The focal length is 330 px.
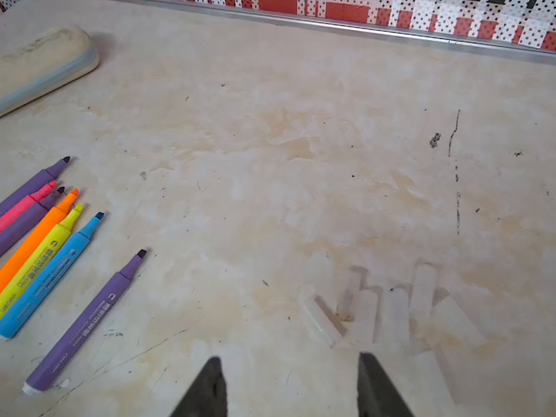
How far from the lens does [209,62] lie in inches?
17.77

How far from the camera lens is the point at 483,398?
233 mm

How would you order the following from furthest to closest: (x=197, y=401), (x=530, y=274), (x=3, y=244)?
(x=3, y=244) > (x=530, y=274) > (x=197, y=401)

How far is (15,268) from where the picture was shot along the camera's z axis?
318 millimetres

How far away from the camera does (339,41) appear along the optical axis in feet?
1.447

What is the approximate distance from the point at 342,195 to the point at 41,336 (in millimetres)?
288

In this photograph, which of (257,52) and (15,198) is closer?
(15,198)

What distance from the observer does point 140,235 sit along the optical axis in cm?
33.1

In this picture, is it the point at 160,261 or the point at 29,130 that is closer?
the point at 160,261

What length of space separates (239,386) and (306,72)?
0.336 metres

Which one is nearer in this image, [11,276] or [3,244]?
[11,276]

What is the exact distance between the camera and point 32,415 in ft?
0.877

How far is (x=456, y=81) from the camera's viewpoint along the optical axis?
1.246 feet

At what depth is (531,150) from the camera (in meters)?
0.322

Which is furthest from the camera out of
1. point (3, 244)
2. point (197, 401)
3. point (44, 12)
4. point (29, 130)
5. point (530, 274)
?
point (44, 12)

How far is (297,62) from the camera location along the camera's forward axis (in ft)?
1.413

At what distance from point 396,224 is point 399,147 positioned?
0.283 ft

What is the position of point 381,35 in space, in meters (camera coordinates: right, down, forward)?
(0.143, -0.222, 0.440)

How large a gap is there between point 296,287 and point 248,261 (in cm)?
4.9

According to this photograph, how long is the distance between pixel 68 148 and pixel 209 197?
0.646 ft

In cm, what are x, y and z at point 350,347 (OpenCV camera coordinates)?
(5.7, 9.9, 26.0)

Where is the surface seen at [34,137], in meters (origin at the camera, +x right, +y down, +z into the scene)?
(-0.298, -0.083, 0.417)

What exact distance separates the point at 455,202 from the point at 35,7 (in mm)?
727
